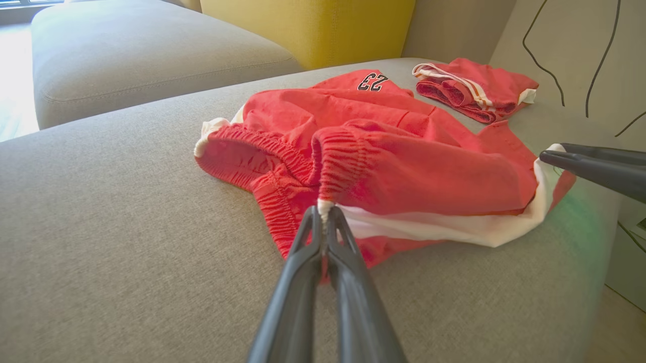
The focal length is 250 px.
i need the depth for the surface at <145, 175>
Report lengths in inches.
7.9 inches.
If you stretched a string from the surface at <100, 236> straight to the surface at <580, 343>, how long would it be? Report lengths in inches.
12.8 inches.
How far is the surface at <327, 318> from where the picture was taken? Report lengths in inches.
5.2 inches.
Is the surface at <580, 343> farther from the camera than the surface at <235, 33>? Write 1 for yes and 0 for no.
0
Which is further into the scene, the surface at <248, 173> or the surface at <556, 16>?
The surface at <556, 16>.
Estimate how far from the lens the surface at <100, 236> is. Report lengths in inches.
6.1 inches.
